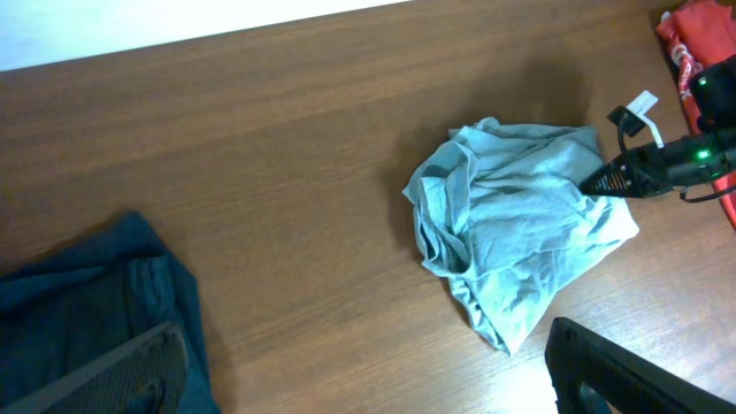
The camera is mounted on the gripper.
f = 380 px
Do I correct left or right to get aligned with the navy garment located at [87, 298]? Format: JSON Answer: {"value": "left"}
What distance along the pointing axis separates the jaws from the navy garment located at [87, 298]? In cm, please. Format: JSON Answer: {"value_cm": 22.8}
